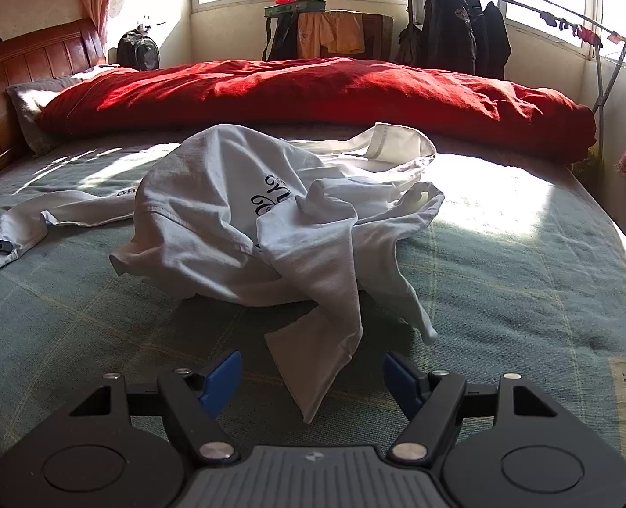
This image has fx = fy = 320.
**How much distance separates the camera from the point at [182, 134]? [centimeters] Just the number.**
74.4

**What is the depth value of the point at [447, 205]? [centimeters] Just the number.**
43.8

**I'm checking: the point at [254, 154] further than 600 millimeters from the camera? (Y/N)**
N

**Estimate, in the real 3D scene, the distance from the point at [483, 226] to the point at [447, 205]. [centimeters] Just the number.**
6.1

